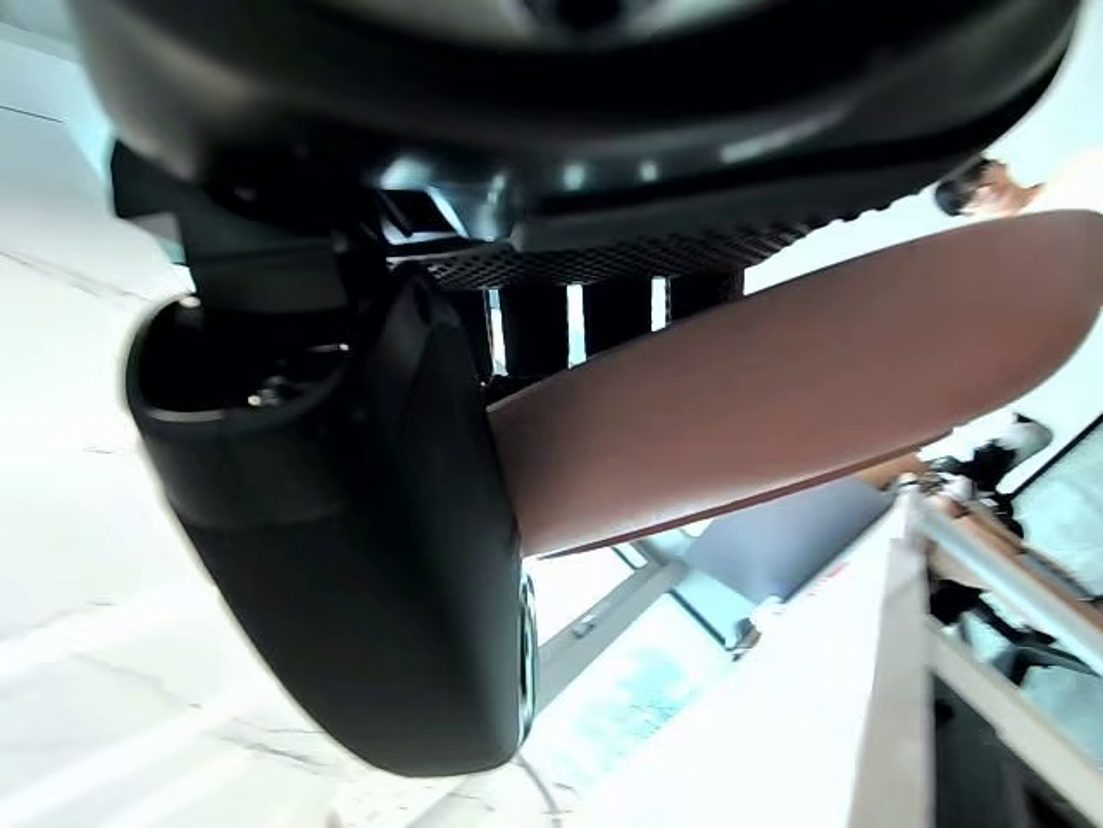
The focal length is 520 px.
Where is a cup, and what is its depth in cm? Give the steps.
Location: (776, 382)
Edges: (777, 286), (844, 475)
Apparent size = √((844 - 777)² + (475 - 286)²) = 201 px
Actual size ≈ 3.4 cm
Distance from the camera = focal length × actual size / apparent size = 520 × 3.4 / 201 = 8.8 cm
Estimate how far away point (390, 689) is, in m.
0.060
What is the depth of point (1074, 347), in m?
0.083
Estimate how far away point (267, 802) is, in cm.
58.2
